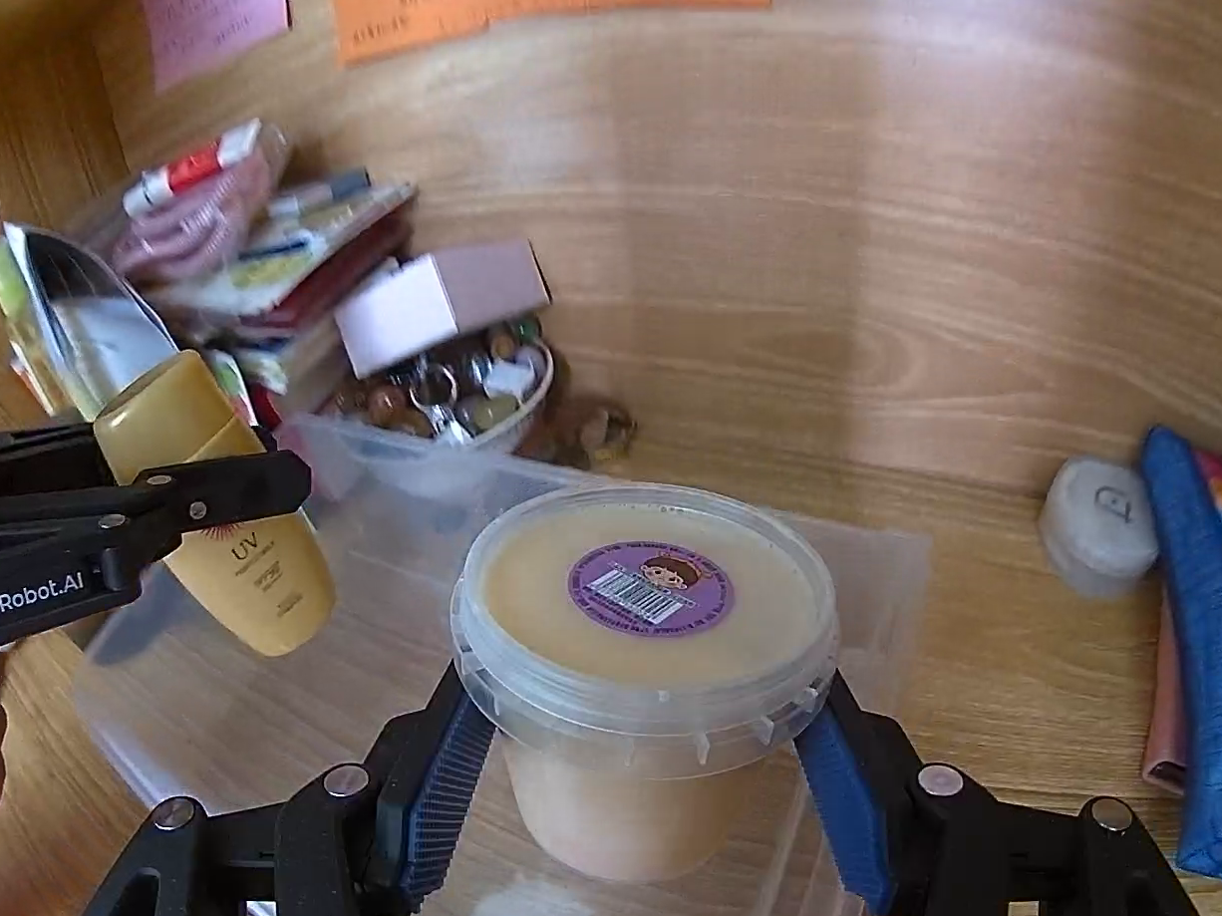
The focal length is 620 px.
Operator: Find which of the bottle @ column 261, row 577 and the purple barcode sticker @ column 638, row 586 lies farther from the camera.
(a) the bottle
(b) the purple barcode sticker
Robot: a
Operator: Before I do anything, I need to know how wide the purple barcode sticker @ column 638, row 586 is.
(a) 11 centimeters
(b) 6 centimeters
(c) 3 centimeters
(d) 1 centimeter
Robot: c
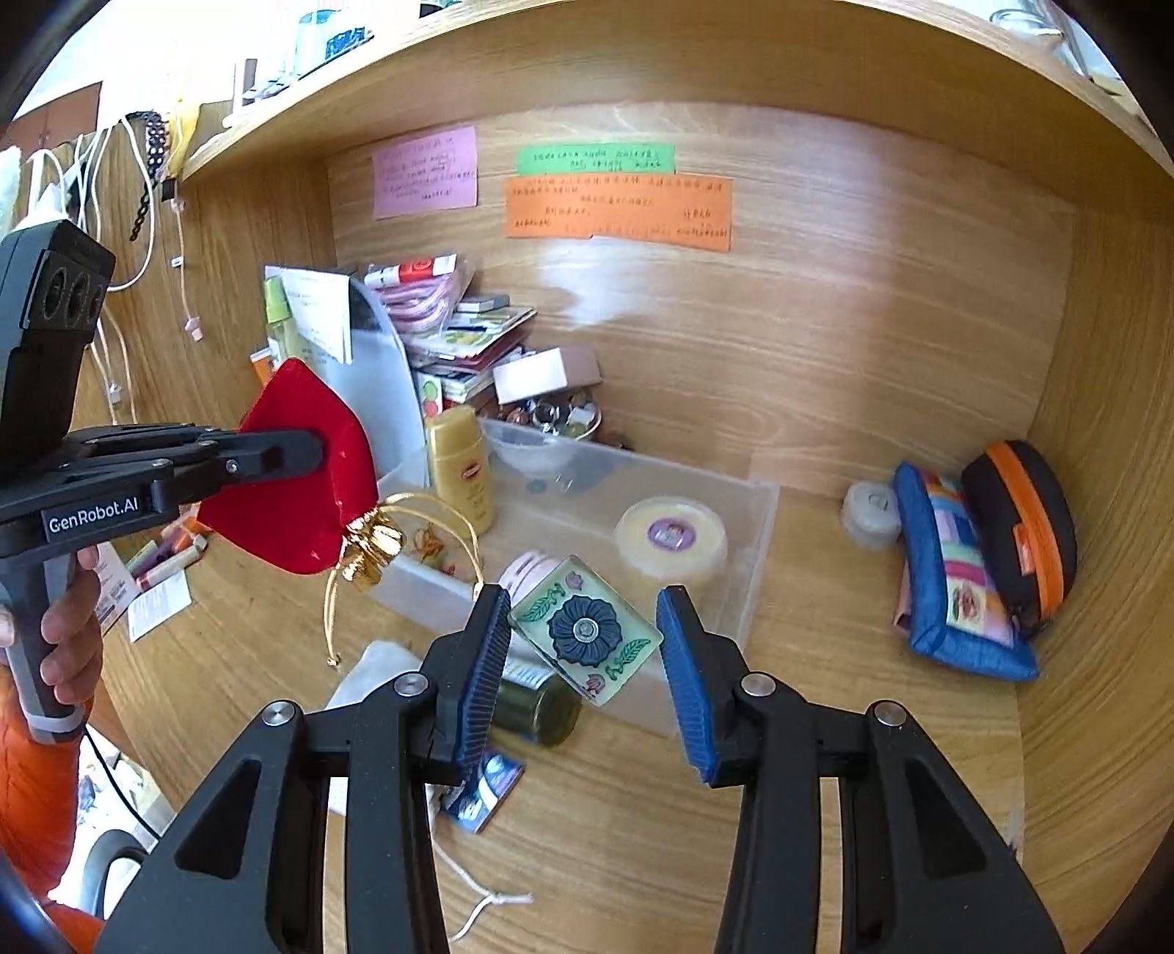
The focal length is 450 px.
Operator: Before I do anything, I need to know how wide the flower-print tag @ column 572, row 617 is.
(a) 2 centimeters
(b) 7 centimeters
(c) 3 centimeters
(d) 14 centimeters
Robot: c
